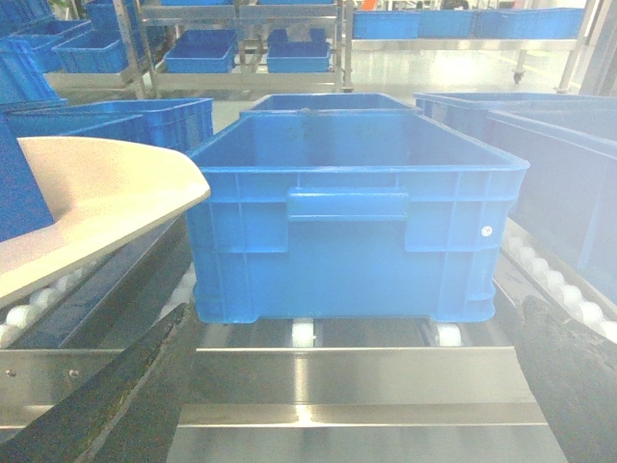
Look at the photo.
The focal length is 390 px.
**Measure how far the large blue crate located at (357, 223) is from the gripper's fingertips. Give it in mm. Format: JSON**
{"answer_mm": 249}

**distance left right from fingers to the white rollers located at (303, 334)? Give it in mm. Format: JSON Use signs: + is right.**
{"right_mm": -25}

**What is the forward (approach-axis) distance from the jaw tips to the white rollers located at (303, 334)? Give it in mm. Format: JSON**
{"answer_mm": 217}

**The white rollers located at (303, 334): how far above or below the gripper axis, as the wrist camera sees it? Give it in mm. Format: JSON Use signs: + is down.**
{"down_mm": 211}

